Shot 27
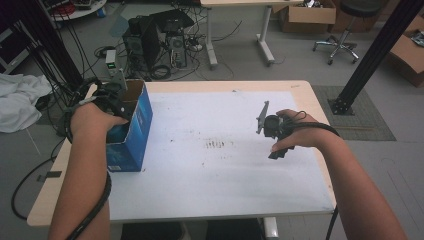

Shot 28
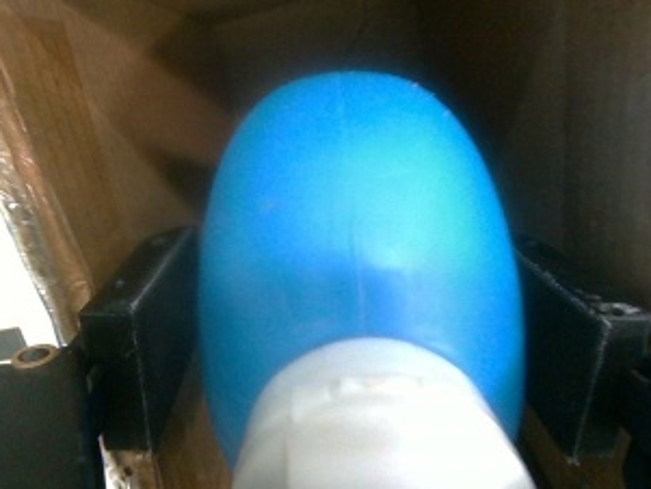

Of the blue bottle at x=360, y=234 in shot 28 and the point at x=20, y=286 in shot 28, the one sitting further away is the point at x=20, y=286 in shot 28.
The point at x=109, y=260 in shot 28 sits 7.6 cm from the camera.
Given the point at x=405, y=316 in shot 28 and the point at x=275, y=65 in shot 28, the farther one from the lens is the point at x=275, y=65 in shot 28.
